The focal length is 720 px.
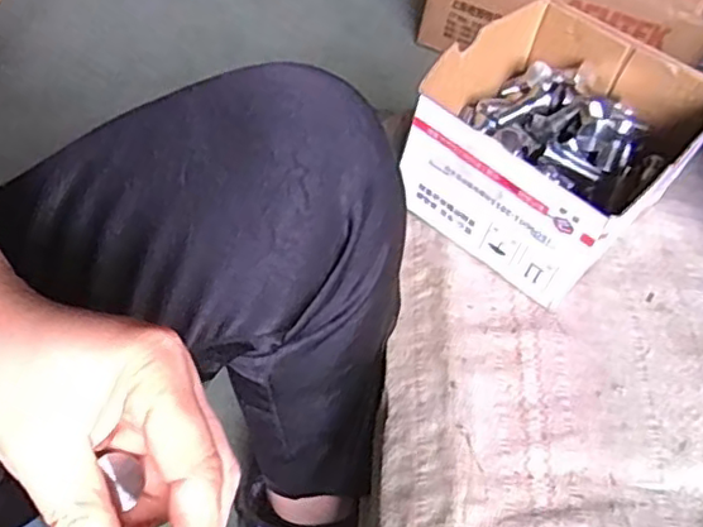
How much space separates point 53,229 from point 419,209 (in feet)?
0.780

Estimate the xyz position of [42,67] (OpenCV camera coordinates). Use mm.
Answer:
(-448, -283, 1026)

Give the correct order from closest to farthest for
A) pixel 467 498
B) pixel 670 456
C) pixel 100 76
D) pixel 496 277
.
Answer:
pixel 467 498 → pixel 670 456 → pixel 496 277 → pixel 100 76

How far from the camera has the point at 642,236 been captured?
1.711ft

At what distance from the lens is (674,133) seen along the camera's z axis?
507 mm

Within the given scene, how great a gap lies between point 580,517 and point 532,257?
148 mm

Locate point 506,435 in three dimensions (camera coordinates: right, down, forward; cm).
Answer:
(8.3, 9.4, 40.2)

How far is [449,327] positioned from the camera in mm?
439

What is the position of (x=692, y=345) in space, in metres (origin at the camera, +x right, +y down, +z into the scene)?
(0.198, 0.051, 0.458)

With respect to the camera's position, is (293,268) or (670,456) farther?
(670,456)

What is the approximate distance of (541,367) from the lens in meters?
0.433

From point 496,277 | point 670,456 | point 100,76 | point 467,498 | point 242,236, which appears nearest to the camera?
point 242,236

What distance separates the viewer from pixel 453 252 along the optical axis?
47.9cm

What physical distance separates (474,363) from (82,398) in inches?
10.42

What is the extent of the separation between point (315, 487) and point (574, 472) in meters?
0.196

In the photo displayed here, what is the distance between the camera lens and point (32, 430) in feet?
0.667

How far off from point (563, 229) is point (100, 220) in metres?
0.245

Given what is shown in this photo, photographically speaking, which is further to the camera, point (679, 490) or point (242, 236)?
point (679, 490)

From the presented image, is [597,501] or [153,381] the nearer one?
[153,381]

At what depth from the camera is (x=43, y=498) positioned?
0.203 meters

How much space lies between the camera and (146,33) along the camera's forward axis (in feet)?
3.668

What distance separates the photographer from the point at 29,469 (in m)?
0.202
